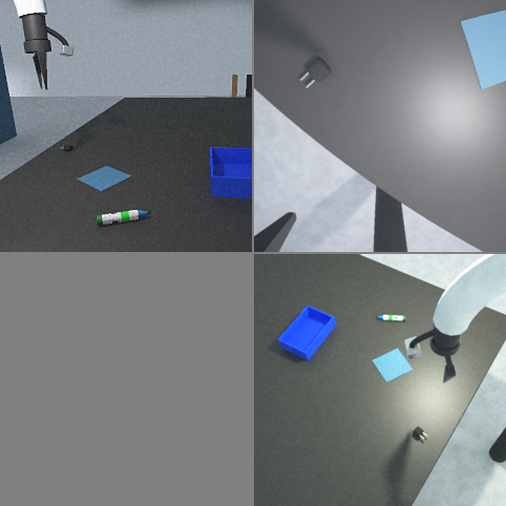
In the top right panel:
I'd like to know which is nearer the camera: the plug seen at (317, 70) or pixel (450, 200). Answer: the plug seen at (317, 70)
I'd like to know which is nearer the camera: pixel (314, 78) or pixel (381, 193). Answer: pixel (314, 78)
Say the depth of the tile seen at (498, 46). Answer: ~27.8cm
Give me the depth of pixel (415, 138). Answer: ~32.1cm
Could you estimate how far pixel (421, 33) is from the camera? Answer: ~28.0cm
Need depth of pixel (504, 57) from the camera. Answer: ~28.2cm
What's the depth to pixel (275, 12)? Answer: ~27.5cm
